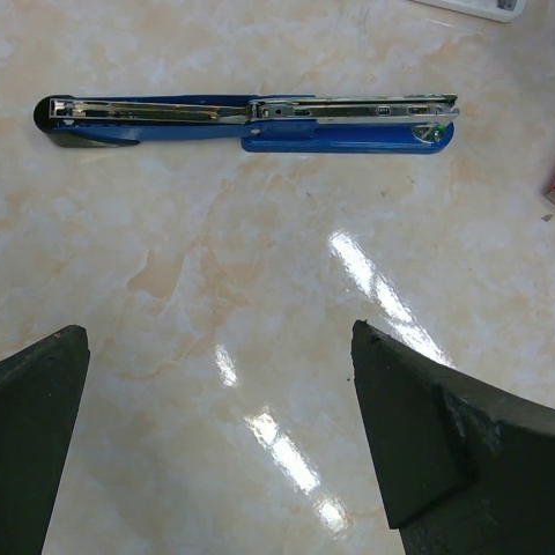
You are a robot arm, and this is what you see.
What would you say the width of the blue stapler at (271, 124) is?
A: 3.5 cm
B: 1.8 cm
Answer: A
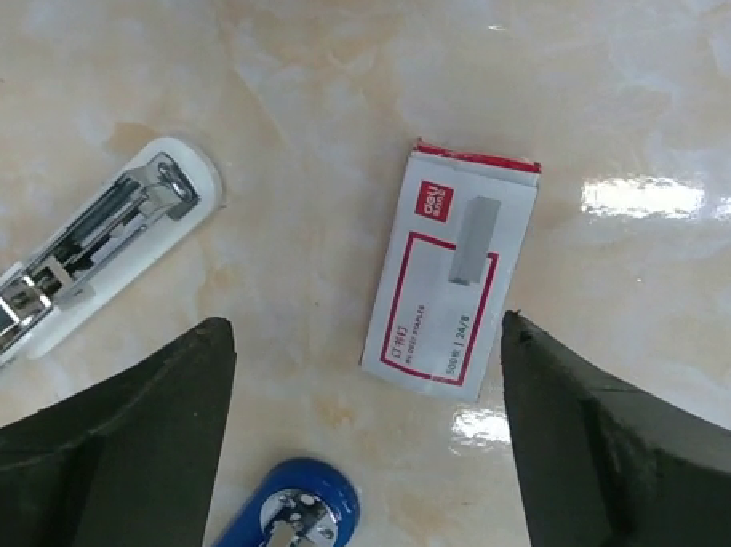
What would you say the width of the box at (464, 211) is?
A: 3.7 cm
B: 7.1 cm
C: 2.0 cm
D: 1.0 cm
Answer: A
